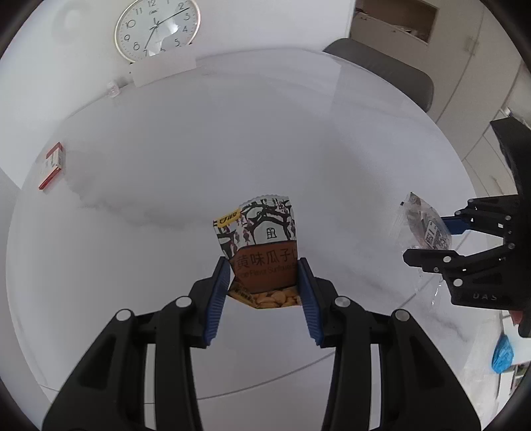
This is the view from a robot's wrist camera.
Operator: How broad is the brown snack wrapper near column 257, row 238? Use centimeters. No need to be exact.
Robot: 4 cm
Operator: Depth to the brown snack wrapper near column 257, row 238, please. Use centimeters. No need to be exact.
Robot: 12 cm
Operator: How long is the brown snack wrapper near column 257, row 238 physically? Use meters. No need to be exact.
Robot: 0.07 m
